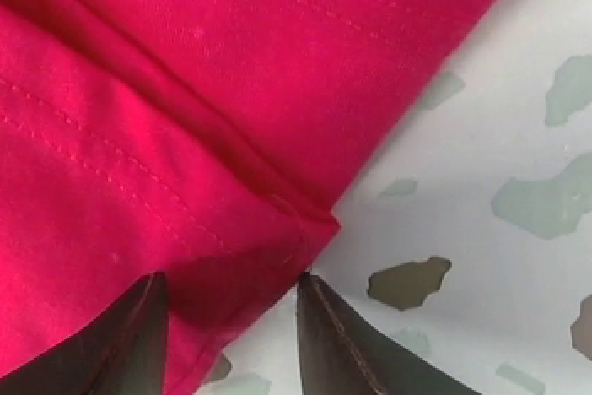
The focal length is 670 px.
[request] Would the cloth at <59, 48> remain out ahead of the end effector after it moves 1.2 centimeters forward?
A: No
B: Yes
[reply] B: Yes
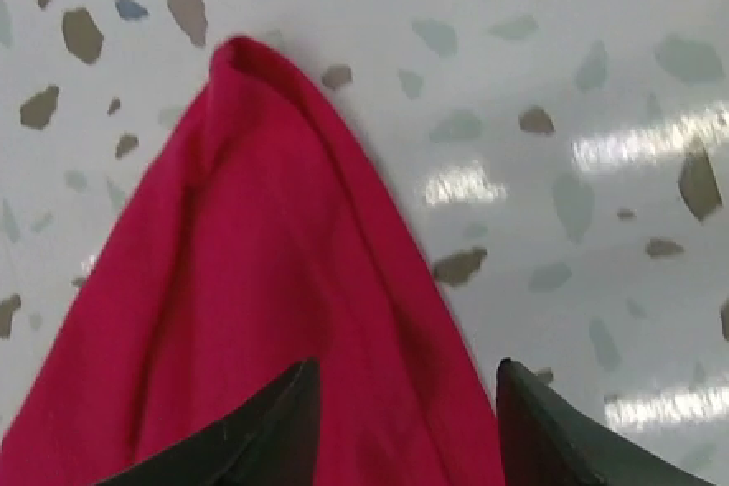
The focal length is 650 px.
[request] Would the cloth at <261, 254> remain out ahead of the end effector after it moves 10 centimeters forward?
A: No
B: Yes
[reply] A: No
